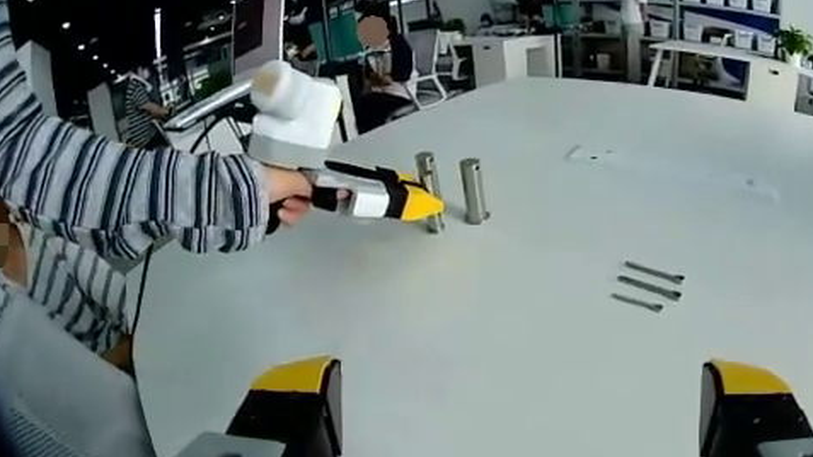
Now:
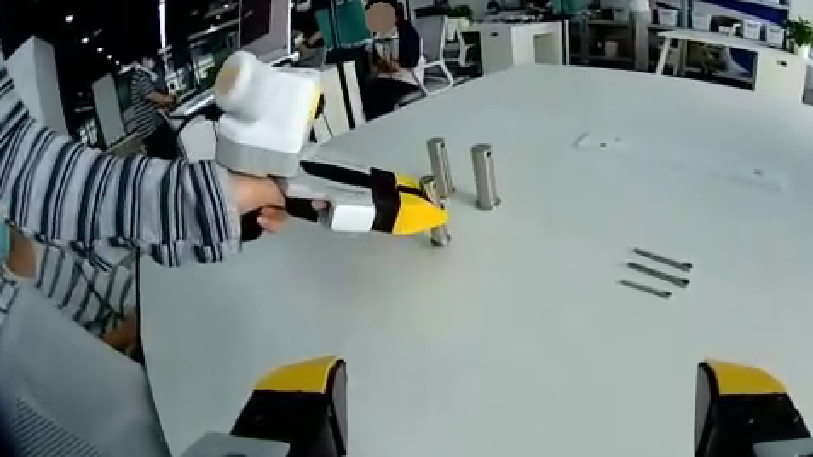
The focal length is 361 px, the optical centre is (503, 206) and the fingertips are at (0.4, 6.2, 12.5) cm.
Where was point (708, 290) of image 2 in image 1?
[700, 301]
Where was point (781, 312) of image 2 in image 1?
[775, 321]
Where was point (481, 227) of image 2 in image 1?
[471, 239]
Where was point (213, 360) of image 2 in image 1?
[205, 368]
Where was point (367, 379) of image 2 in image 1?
[363, 382]
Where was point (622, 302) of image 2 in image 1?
[613, 314]
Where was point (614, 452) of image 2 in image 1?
out of view
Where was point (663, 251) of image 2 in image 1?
[655, 264]
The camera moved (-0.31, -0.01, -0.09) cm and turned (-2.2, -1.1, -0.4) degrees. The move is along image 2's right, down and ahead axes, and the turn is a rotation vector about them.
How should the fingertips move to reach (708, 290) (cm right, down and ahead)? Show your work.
Match in image 1: (700, 301)
Lens distortion: too large to triangulate
Depth by eye ~ 24.0 cm
Right of the camera ~ 15.7 cm
Down from the camera ~ 6.5 cm
Offset = (right, down, depth) - fingertips = (15.7, 6.5, 24.0) - (0.4, 6.2, 12.5) = (15.3, 0.3, 11.5) cm
Would closing now pinch that exact spot? no
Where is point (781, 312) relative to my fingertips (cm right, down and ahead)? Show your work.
Match in image 1: (775, 321)
Lens distortion: too large to triangulate
Depth by eye ~ 20.5 cm
Right of the camera ~ 21.1 cm
Down from the camera ~ 8.1 cm
Offset = (right, down, depth) - fingertips = (21.1, 8.1, 20.5) - (0.4, 6.2, 12.5) = (20.7, 1.9, 8.0) cm
Would closing now pinch that exact spot? no
